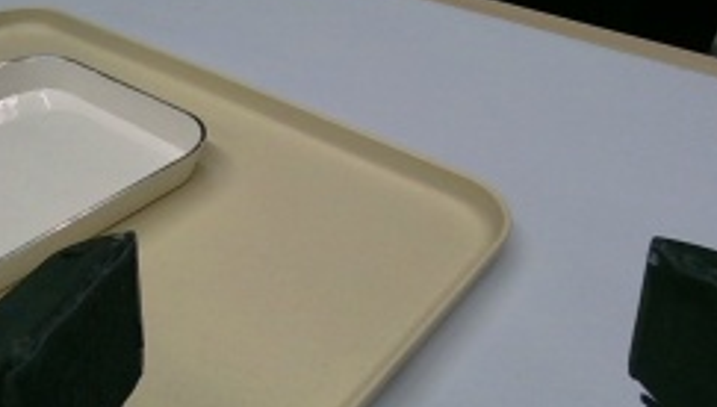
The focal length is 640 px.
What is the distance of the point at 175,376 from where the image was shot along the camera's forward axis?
213 millimetres

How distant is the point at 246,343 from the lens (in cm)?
22.6

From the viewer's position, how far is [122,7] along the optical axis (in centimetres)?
48.3

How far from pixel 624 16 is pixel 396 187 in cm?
164.9

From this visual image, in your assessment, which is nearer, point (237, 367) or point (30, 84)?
point (237, 367)

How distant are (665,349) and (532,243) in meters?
0.202

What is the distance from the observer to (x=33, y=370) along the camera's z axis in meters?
0.062

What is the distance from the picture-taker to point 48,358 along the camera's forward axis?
65 millimetres

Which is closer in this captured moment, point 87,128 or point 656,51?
point 87,128

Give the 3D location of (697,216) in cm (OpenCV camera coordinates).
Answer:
(16.0, 0.6, 31.2)

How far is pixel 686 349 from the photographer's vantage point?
8.6cm

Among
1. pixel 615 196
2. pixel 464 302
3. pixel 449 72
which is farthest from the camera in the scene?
pixel 449 72

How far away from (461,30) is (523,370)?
31.1 cm

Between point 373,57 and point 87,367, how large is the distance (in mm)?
383

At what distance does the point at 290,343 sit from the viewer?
227 mm

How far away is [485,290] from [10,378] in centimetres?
22.2

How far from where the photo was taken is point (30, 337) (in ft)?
0.208

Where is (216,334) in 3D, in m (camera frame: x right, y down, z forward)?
(-0.051, 0.047, 0.228)

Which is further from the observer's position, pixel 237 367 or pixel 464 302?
pixel 464 302

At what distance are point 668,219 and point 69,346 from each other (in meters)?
0.298

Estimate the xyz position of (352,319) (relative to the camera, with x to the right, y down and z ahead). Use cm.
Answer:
(-0.3, 4.3, 23.9)

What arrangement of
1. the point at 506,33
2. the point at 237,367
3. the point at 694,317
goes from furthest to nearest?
the point at 506,33 > the point at 237,367 > the point at 694,317

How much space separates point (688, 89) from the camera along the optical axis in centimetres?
42.0
